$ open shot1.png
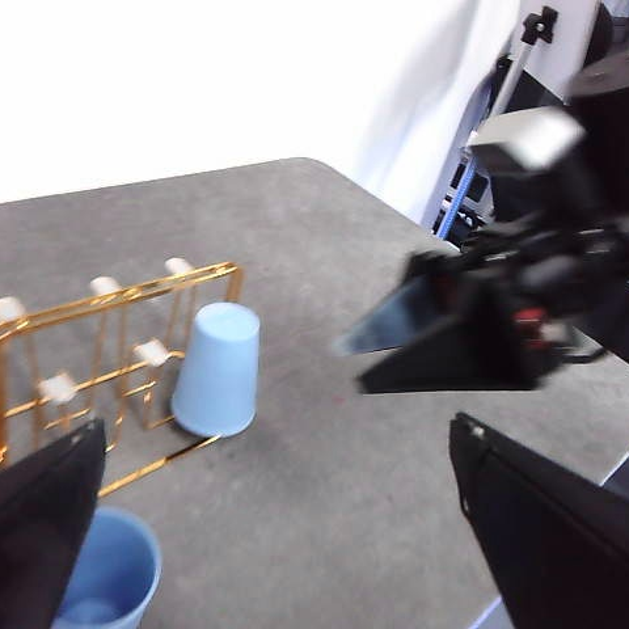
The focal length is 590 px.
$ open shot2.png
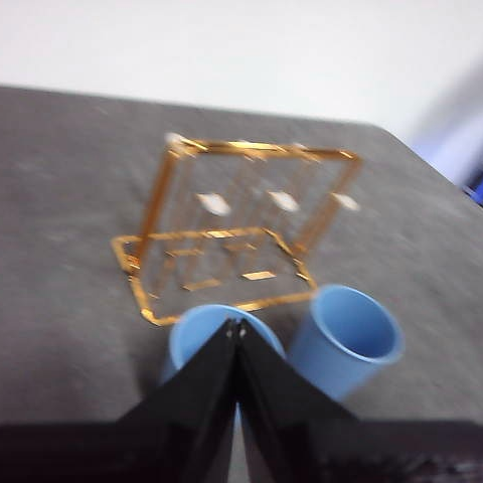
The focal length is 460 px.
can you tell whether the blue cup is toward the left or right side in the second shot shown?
right
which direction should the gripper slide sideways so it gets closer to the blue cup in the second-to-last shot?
left
